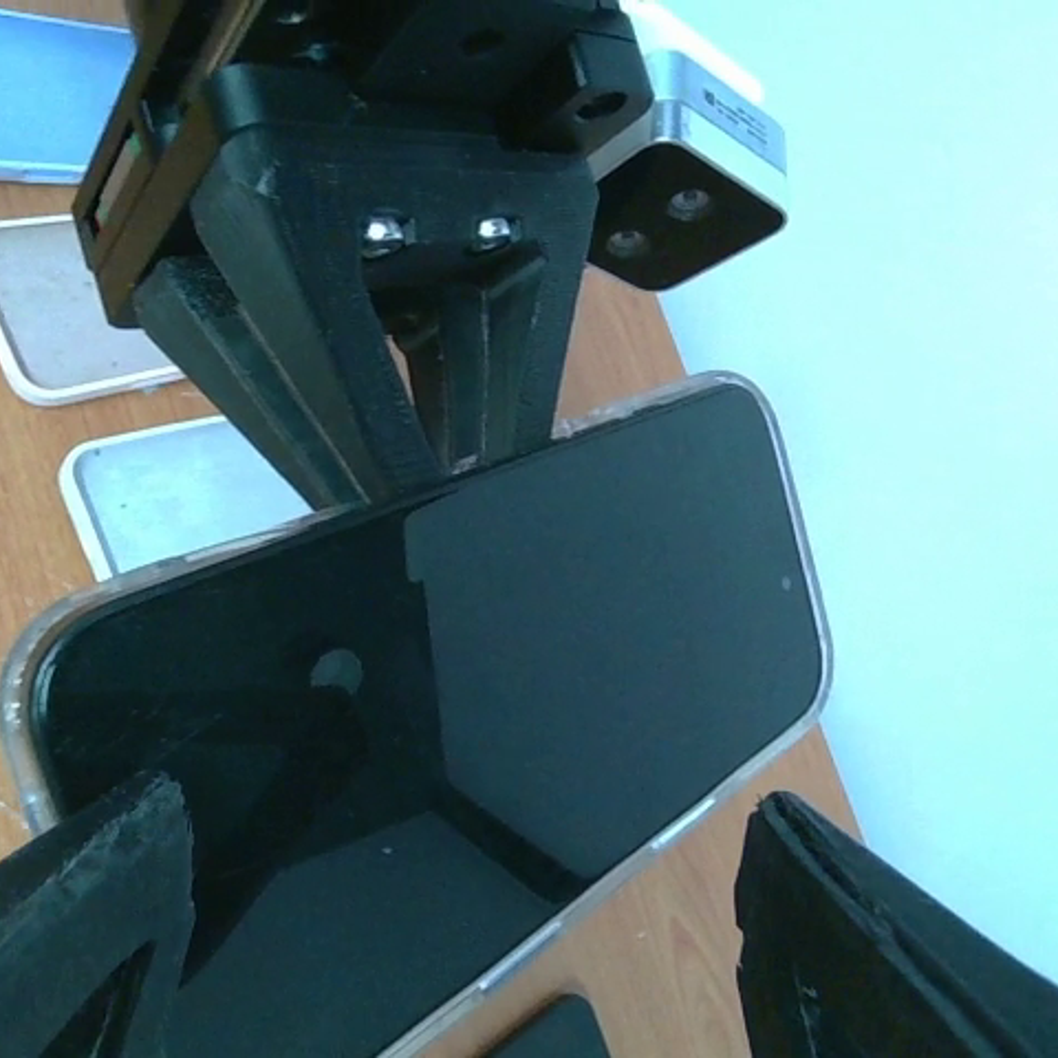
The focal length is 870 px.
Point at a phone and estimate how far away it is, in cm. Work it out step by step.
Location: (439, 710)
Edge pixels: (363, 510), (521, 963)
Size in the image = √((521 - 363)² + (963 - 510)²) = 480 px
Physical size ≈ 7.1 cm
Distance = focal length × physical size / size in the image = 870 × 7.1 / 480 = 12.9 cm
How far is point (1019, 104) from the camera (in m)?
0.430
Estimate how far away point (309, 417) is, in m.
0.131
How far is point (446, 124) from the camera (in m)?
0.129
